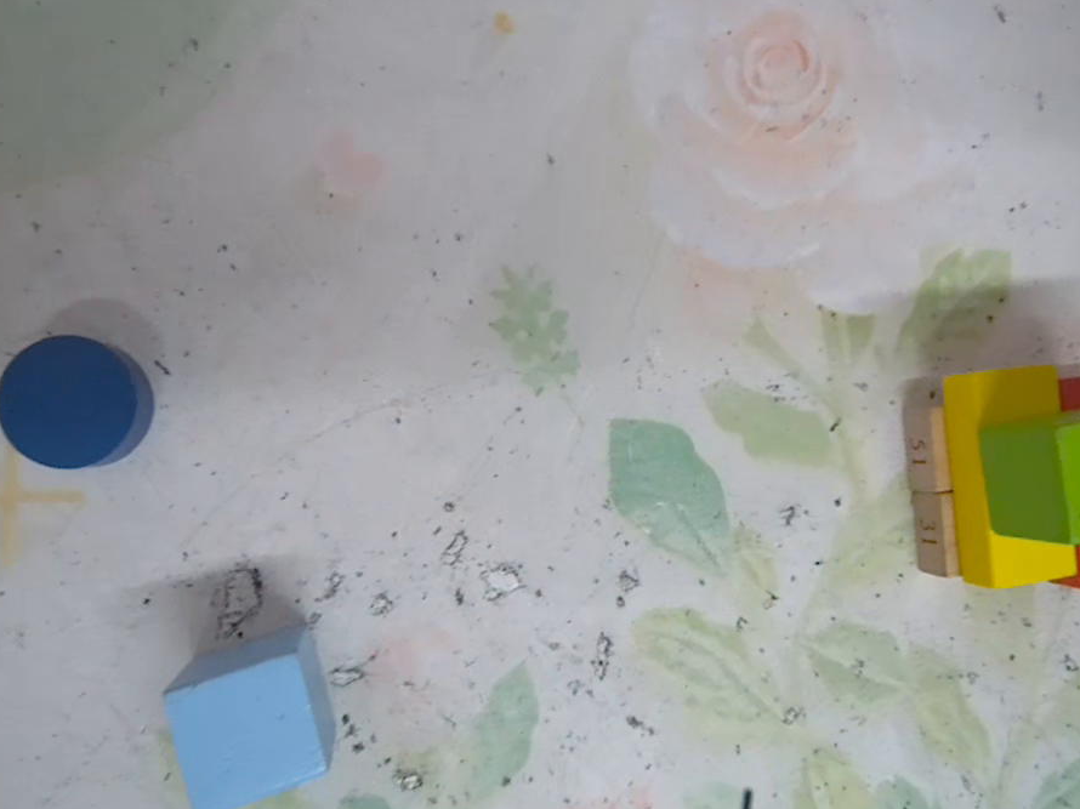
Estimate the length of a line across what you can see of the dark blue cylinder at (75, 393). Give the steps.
Actual size ≈ 3.1 cm
Edges: (75, 334), (75, 469)
Size in the image = 469 - 334 = 135 px
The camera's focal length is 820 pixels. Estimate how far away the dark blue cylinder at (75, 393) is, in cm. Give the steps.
Depth = focal length · actual size / size in the image = 820 · 3.1 / 135 = 18.8 cm
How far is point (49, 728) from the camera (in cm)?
20.7
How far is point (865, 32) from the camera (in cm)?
26.8
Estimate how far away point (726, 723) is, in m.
0.249
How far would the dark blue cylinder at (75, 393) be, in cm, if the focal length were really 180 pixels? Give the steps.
Depth = focal length · actual size / size in the image = 180 · 3.1 / 135 = 4.1 cm
